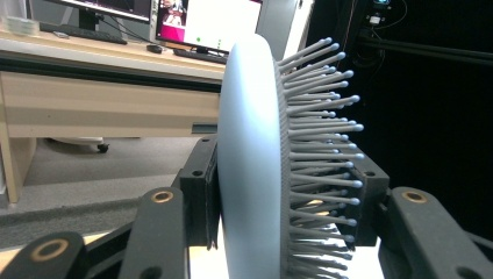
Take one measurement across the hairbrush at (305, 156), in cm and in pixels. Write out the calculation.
Real size ≈ 5.0 cm
Endpoints: (218, 156), (363, 156)
Apparent size = 363 − 218 = 145 px
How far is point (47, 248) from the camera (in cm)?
5.5
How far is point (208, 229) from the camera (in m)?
0.08
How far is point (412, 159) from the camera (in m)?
1.11
